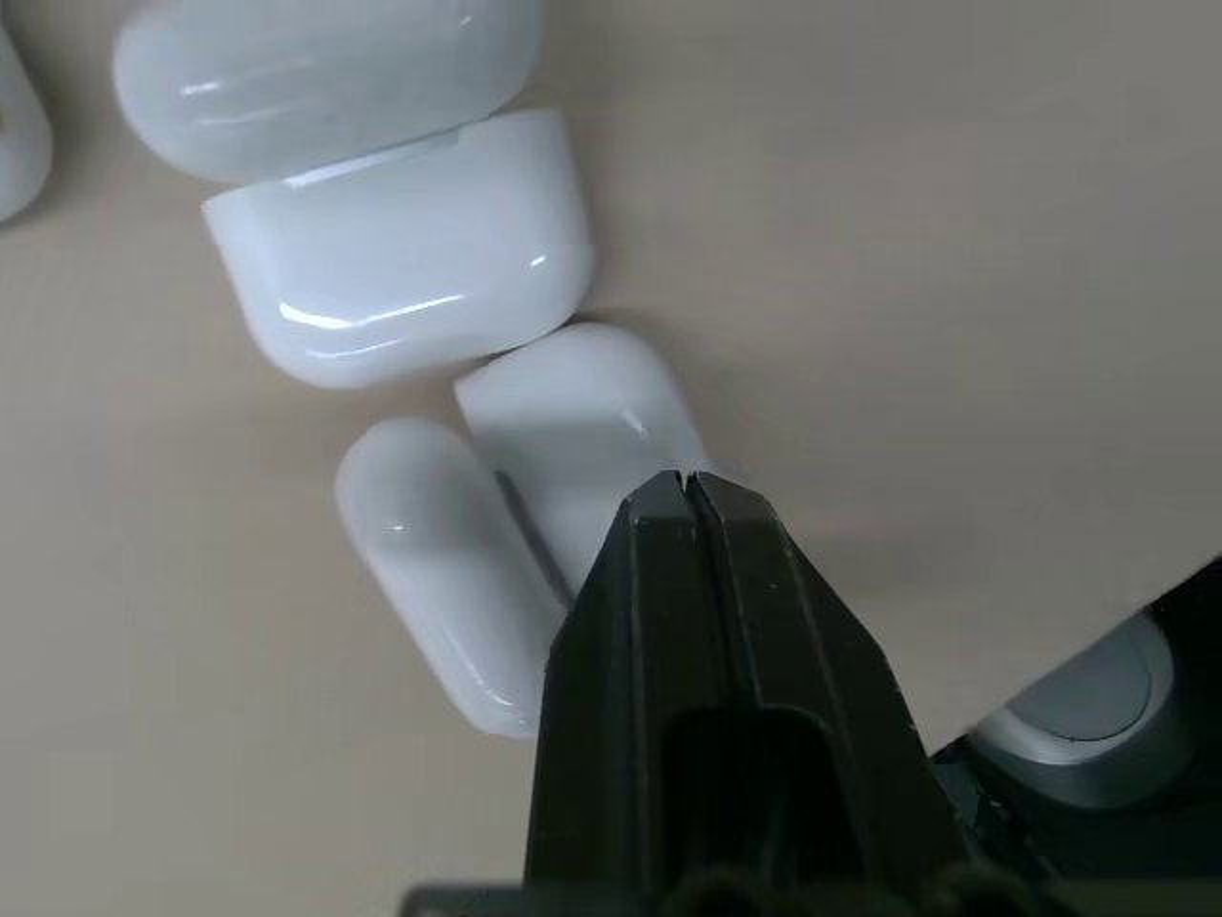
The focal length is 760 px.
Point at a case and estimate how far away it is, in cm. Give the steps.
Pixel: (583, 442)
Edge pixels: (399, 616), (695, 428)
Size in the image = sqrt((695 - 399)^2 + (616 - 428)^2) = 351 px
Real size ≈ 5.0 cm
Depth = focal length * real size / size in the image = 760 * 5.0 / 351 = 10.8 cm
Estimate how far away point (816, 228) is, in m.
0.122
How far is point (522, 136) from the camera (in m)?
0.098
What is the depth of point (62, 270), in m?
0.106
